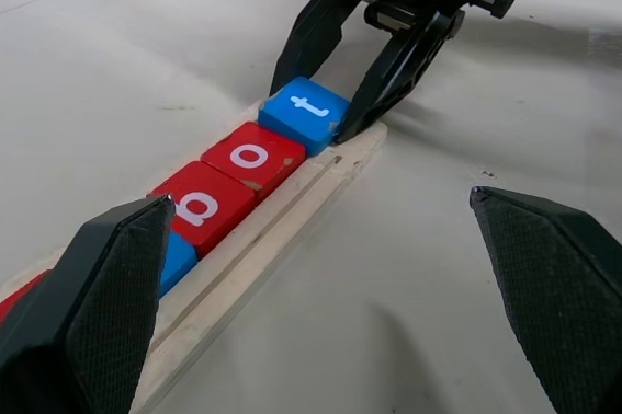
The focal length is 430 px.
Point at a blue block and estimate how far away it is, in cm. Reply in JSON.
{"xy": [306, 113], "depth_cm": 18.6}
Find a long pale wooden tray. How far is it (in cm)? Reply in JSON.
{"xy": [210, 296], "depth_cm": 13.6}
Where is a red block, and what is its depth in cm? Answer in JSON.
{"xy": [256, 154], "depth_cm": 17.4}
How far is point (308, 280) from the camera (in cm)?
14.3
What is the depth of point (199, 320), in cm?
13.0
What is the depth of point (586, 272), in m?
0.066
